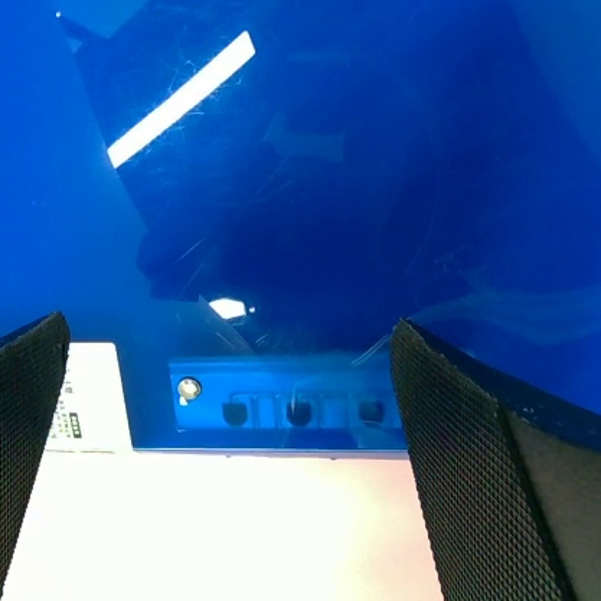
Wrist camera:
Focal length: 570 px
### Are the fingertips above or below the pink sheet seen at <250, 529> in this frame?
above

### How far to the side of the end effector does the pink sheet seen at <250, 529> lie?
right: 0.7cm

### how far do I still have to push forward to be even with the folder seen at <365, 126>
around 5.4cm

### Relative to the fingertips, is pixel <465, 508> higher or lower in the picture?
lower

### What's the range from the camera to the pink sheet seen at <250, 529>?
around 22.2cm

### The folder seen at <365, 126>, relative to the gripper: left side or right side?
right

